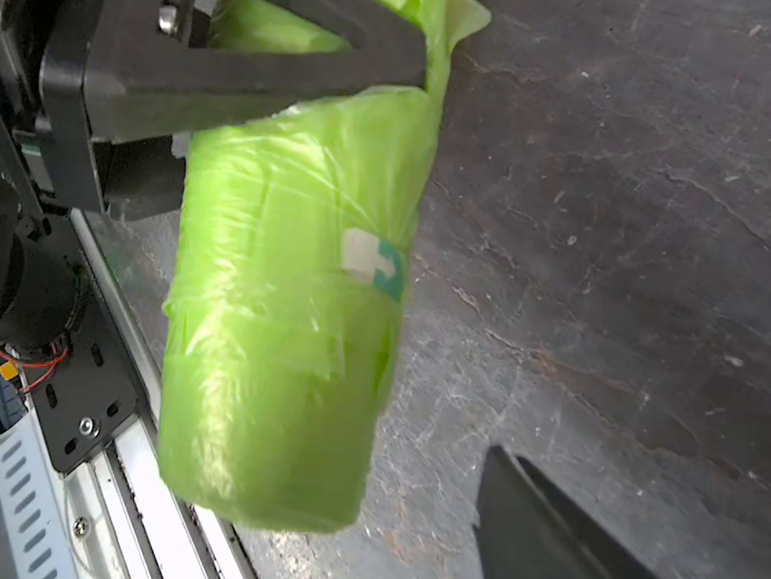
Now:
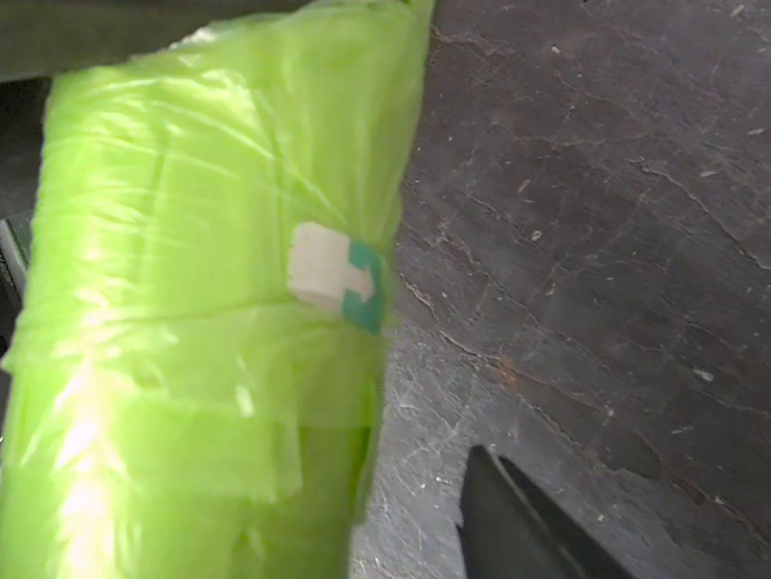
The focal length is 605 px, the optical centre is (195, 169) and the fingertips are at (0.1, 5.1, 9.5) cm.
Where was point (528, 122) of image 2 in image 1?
[561, 139]
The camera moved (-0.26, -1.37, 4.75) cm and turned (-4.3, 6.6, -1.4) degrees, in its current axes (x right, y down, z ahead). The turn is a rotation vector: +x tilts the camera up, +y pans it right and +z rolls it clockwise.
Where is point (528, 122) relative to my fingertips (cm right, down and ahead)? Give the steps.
Same point in image 1: (561, 139)
Lens distortion: small
Corrected for the turn = (561, 139) rotated by (4.3, -6.6, 1.4) degrees = (475, 104)
Shift in x = 475 − 528 = -53 px
Pixels from centre = 475 − 195 = 280 px
Depth = (focal length × move right − pixels from centre × move ahead) / shift = (605 × (-0.26) − 280 × 4.75) / (-53) = (-157.3 − 1330) / (-53) = -1487.3 / (-53) = 28.1 cm
Right of the camera ≈ 15.5 cm
Down from the camera ≈ -2.0 cm
Offset = (right, down, depth) − fingertips = (15.5, -2.0, 28.1) − (0.1, 5.1, 9.5) = (15.4, -7.1, 18.6) cm
Would the fingertips close on that exact spot? no
